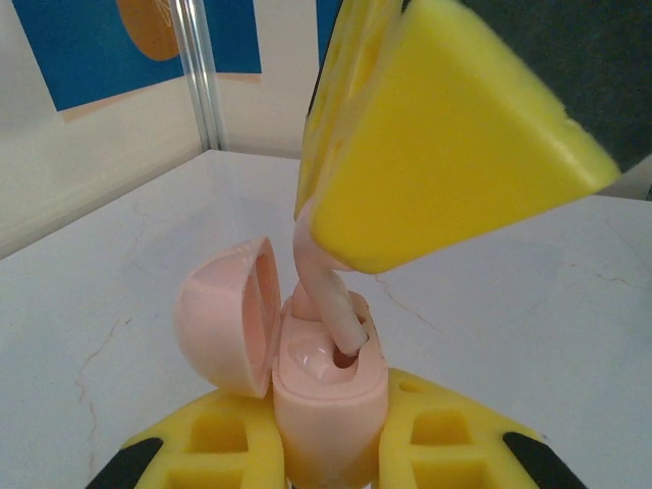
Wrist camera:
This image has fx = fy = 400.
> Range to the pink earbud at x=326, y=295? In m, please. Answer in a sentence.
In this image, the depth of the pink earbud at x=326, y=295 is roughly 0.073 metres.
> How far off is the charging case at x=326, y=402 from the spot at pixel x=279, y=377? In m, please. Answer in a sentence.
The actual distance between the spot at pixel x=279, y=377 and the charging case at x=326, y=402 is close to 0.010 metres.
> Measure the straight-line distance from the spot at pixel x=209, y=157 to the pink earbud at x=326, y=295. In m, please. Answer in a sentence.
The distance of the spot at pixel x=209, y=157 from the pink earbud at x=326, y=295 is about 0.694 metres.
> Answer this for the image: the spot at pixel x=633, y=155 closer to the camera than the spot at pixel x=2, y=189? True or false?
true
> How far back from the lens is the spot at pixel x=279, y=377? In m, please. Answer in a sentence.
The distance from the camera to the spot at pixel x=279, y=377 is 0.071 metres.
